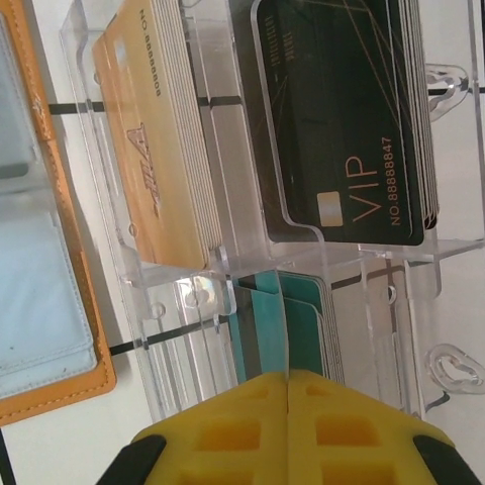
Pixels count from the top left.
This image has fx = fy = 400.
How far left or right should I steer the arm to line up with the teal cards near <304, 323>, in inches? Format: JSON Use signs: + is right. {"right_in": 0.2}
What's the forward offset of the teal cards near <304, 323> from the fingertips along the tool axis, in inches? Format: JSON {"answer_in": 1.3}
